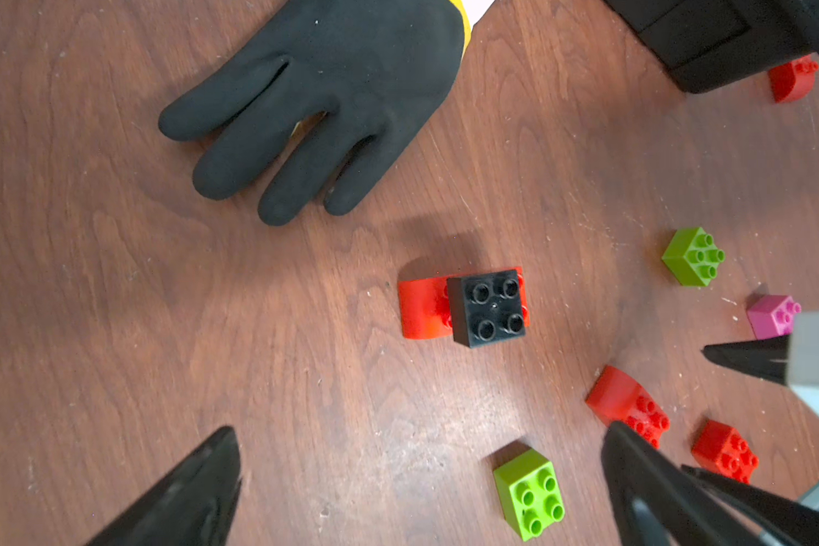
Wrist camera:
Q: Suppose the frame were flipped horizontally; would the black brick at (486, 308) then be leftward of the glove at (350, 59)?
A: yes
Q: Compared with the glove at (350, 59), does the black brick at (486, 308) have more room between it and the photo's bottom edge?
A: no
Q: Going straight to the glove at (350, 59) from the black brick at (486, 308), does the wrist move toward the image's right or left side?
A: left
